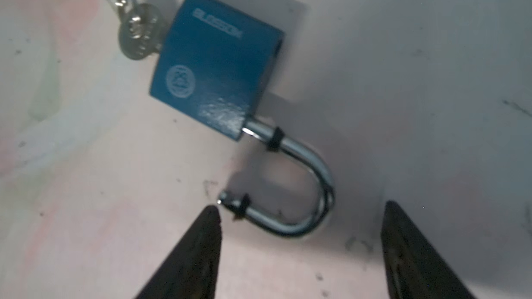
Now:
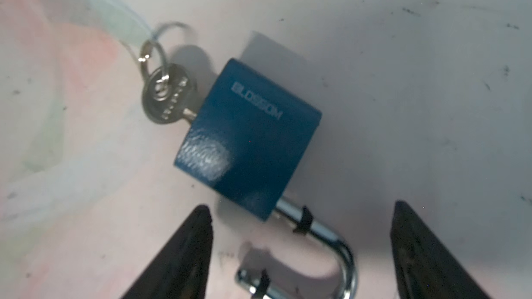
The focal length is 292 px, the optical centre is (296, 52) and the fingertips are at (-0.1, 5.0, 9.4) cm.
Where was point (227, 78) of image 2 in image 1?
[188, 6]
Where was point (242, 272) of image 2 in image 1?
[223, 194]
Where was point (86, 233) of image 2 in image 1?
[86, 172]
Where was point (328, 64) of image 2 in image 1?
out of view
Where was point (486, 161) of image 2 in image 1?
[462, 67]
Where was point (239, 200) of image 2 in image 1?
[211, 124]
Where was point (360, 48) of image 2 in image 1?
out of view
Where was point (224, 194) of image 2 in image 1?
[197, 119]
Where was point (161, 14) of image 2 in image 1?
out of view
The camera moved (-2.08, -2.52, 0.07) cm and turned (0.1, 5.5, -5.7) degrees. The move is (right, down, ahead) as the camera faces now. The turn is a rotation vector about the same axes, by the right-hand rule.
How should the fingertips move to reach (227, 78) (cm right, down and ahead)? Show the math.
In image 1: (188, 6)
Lens distortion: small
Corrected for the turn = (188, 6) rotated by (-0.1, -5.5, 5.7) degrees = (160, -8)
Shift in y = -8 - 78 = -86 px
Pixels from centre = -8 - 52 = -60 px
Depth = (focal length × move down - pixels from centre × move ahead) / shift = (292 × (-2.52) - (-60) × 0.07) / (-86) = (-735.84 - (-4.2)) / (-86) = -731.64 / (-86) = 8.5 cm
Right of the camera = (x - centre x) × depth / focal length = (227 - 296) × 8.5 / 292 = -2.0 cm
Down from the camera = (y - centre y) × depth / focal length = (78 - 52) × 8.5 / 292 = 0.8 cm
From the fingertips = (right, down, depth) - fingertips = (-2.0, 0.8, 8.5) - (-0.1, 5.0, 9.4) = (-1.9, -4.2, -0.9) cm
Is that point where the fingertips would close? no
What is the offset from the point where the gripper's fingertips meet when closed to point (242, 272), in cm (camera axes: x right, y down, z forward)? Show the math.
In image 1: (223, 194)
Lens distortion: small
Corrected for the turn = (223, 194) rotated by (-0.1, -5.5, 5.7) degrees = (178, 190)
Shift in y = 190 - 272 = -82 px
Pixels from centre = 190 - 52 = 138 px
Depth = (focal length × move down - pixels from centre × move ahead) / shift = (292 × (-2.52) - 138 × 0.07) / (-82) = (-735.84 - 9.66) / (-82) = -745.5 / (-82) = 9.1 cm
Right of the camera ≈ -1.7 cm
Down from the camera ≈ 6.4 cm
From the fingertips = (right, down, depth) - fingertips = (-1.7, 6.4, 9.1) - (-0.1, 5.0, 9.4) = (-1.6, 1.4, -0.3) cm
Is that point where the fingertips would close? maybe
